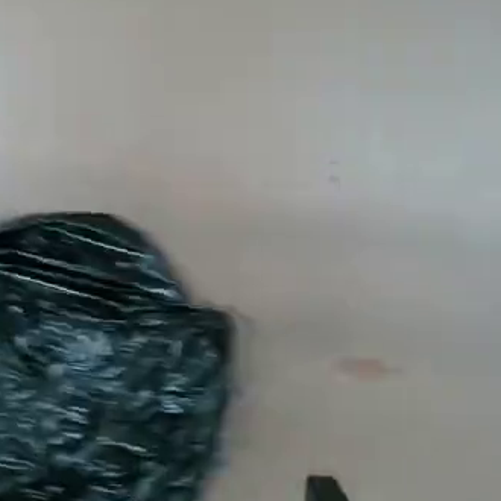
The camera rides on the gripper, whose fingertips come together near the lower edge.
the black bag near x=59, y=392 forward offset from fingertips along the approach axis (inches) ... 15.7
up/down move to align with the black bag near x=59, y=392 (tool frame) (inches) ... 3.8 down
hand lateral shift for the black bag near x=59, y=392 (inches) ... 4.0 to the left
